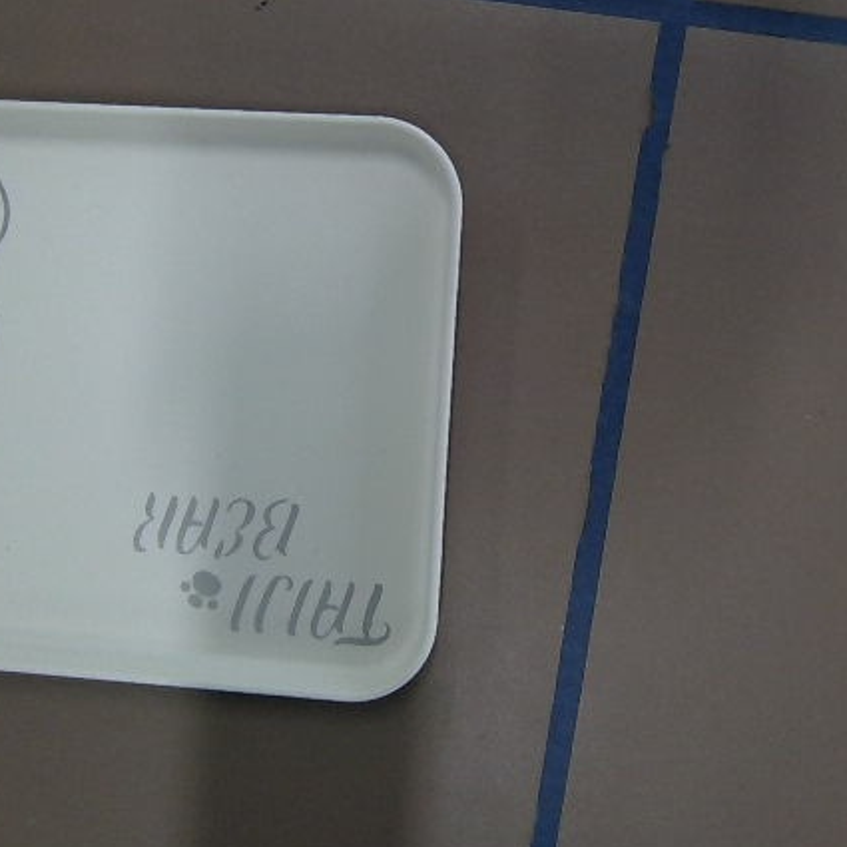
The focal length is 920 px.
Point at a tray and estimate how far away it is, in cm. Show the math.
Pixel: (148, 335)
Edge pixels: (130, 681), (155, 107)
Span in the image = √((155 - 130)² + (681 - 107)²) = 575 px
Actual span ≈ 22.4 cm
Distance = focal length × actual span / span in the image = 920 × 22.4 / 575 = 35.8 cm
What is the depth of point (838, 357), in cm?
35.0
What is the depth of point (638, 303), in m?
0.353
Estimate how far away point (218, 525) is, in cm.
36.3
